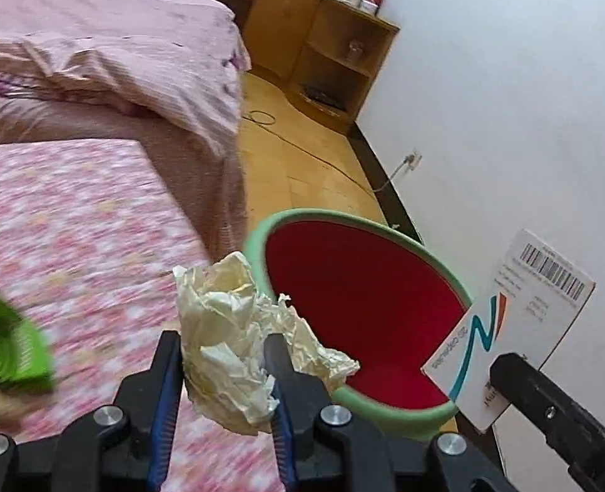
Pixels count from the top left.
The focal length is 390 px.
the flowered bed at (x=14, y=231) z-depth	236 millimeters.
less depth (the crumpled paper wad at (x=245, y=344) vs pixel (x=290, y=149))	The crumpled paper wad at (x=245, y=344).
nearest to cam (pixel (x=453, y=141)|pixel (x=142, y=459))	Pixel (x=142, y=459).
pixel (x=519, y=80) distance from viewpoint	1131 millimeters.
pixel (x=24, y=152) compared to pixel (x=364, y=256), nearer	Pixel (x=24, y=152).
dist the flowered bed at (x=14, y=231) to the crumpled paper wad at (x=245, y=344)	250 millimeters.
